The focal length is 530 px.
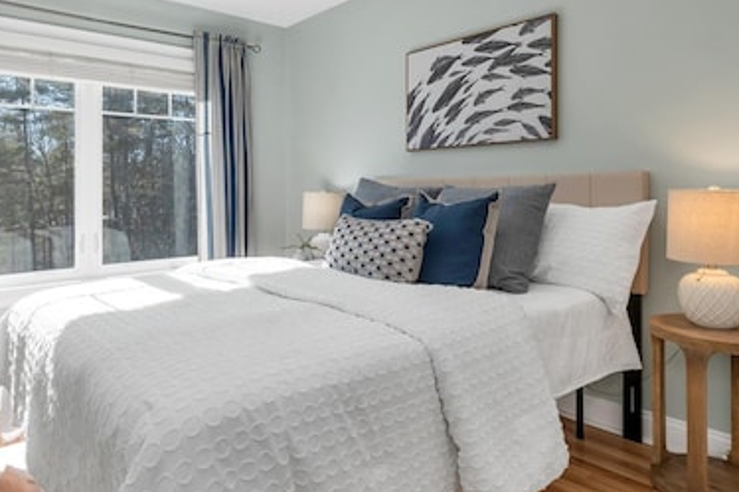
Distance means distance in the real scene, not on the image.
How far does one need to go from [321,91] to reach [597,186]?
2.21m

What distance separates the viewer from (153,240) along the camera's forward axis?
364 cm

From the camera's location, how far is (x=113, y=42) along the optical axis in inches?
127

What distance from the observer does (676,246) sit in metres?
2.03

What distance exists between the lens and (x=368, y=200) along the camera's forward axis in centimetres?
296

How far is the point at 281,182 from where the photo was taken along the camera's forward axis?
4.30m

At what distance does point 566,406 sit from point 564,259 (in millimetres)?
802

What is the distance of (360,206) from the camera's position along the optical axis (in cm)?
283

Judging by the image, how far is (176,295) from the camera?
198 centimetres

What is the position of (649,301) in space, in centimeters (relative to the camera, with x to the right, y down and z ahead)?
(118, 22, 250)

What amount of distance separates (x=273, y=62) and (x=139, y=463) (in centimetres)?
372

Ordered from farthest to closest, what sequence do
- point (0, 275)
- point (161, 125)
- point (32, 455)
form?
point (161, 125) > point (0, 275) > point (32, 455)

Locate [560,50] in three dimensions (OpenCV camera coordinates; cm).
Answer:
(91, -97, 265)

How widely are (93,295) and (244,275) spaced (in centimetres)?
65

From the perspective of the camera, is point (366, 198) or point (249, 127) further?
point (249, 127)

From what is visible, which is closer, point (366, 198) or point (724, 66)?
point (724, 66)

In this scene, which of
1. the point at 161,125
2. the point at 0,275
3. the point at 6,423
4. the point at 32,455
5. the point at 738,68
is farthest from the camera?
the point at 161,125

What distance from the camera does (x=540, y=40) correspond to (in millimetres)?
2678

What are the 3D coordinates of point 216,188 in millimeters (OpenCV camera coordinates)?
(-1129, -424, 3730)

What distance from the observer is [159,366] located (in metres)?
1.26

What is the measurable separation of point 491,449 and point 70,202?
2.94m

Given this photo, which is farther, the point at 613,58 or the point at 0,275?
the point at 0,275

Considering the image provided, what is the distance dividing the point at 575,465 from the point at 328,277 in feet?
4.03
